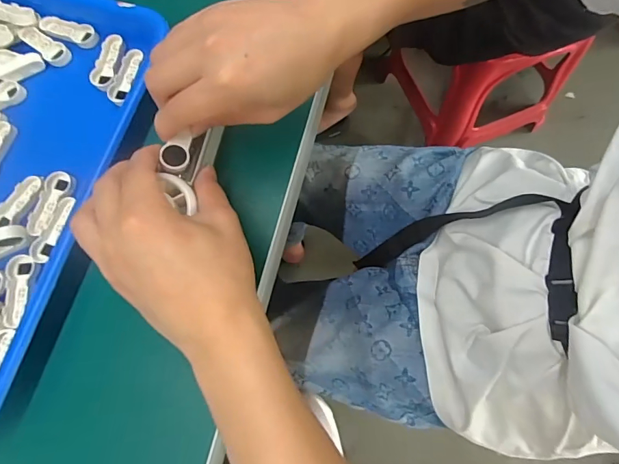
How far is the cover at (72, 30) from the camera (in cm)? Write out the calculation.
Endpoints: (39, 21), (98, 41)
True size ≈ 5.5 cm
Size in pixels = √((98 − 39)² + (41 − 21)²) = 62 px
Focal length ≈ 400 px
Distance = focal length × true size / size in pixels = 400 × 5.5 / 62 = 35.5 cm
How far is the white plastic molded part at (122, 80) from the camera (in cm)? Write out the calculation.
Endpoints: (140, 50), (112, 102)
True size ≈ 5.0 cm
Size in pixels = √((140 − 112)² + (102 − 50)²) = 59 px
Distance = focal length × true size / size in pixels = 400 × 5.0 / 59 = 33.9 cm
